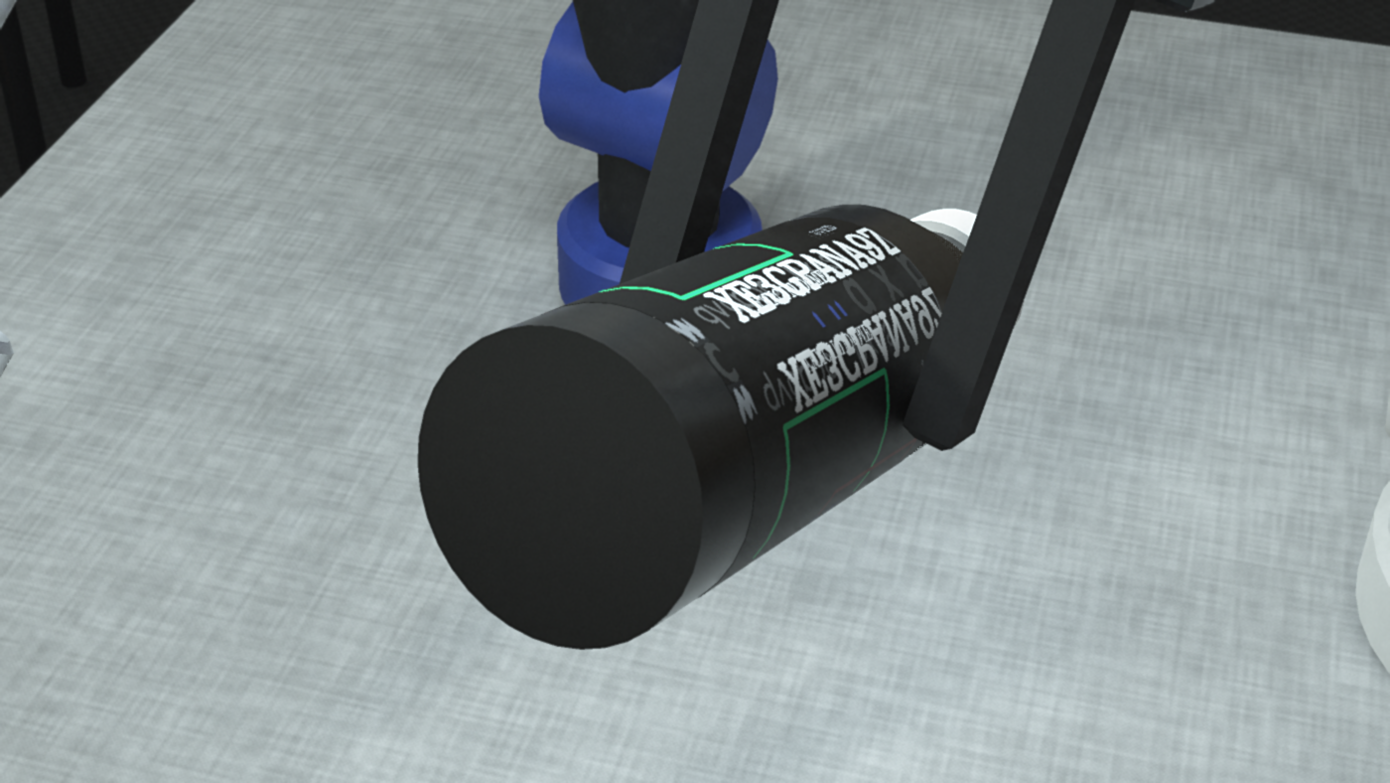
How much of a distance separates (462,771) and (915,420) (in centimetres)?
34.2

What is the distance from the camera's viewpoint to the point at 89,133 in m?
0.924

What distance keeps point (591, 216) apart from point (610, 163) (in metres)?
0.039

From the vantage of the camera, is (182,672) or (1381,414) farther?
(1381,414)

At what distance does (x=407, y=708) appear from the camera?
0.656 metres

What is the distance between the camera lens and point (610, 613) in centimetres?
28.5

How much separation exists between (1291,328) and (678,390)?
59.4 centimetres

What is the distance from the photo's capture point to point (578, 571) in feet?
0.938

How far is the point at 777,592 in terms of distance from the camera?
69.9 centimetres

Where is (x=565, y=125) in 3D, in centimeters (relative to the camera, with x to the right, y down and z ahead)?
(-4.8, -9.9, 77.3)

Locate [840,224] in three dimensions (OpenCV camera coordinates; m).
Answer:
(0.024, -0.028, 0.348)

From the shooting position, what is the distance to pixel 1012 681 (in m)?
0.669

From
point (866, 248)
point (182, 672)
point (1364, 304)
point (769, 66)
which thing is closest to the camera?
point (866, 248)

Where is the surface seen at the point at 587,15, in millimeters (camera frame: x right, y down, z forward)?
(-38, -132, 726)

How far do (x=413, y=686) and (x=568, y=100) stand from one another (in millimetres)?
229

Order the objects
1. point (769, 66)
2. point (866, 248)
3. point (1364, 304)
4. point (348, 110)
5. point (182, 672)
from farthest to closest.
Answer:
point (348, 110)
point (1364, 304)
point (769, 66)
point (182, 672)
point (866, 248)

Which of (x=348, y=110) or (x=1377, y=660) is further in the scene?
(x=348, y=110)

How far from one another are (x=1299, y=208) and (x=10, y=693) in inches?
21.94

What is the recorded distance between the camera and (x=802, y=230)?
342 millimetres

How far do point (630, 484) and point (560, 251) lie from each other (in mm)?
536

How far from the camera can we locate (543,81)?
766 millimetres

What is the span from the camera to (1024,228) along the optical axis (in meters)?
0.315
